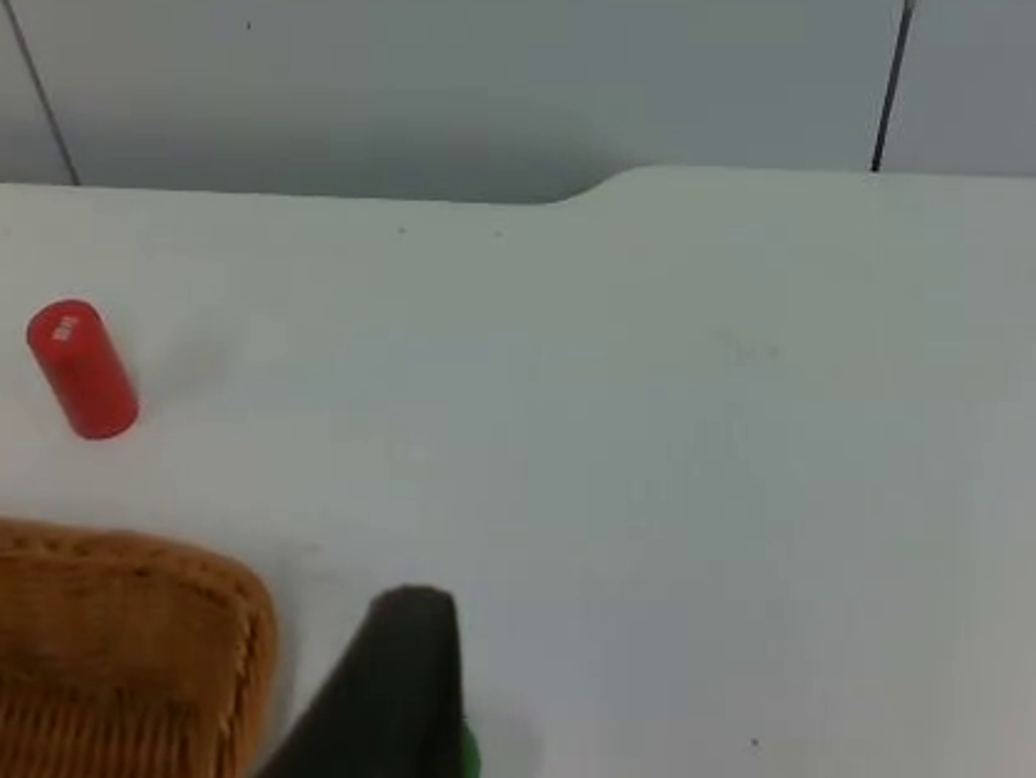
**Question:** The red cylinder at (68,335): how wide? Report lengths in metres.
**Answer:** 0.027 m

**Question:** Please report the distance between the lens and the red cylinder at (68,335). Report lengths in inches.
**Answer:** 22.8 in

